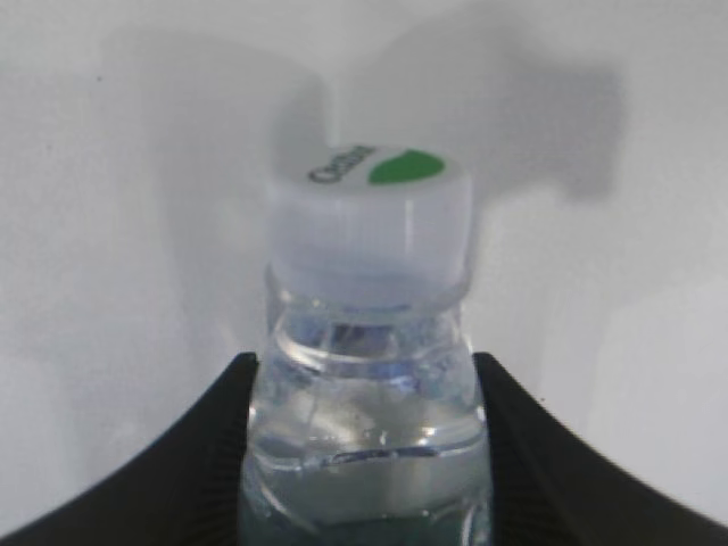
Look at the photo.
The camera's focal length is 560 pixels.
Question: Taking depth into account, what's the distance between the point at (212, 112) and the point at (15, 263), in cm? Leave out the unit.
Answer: 5.3

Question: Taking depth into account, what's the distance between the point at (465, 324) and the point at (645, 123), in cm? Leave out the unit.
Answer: 5.8

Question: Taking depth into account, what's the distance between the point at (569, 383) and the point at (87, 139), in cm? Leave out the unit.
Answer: 12.3

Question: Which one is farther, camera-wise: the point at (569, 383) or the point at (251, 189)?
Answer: point at (569, 383)

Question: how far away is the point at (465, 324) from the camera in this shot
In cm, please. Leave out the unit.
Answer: 13.2

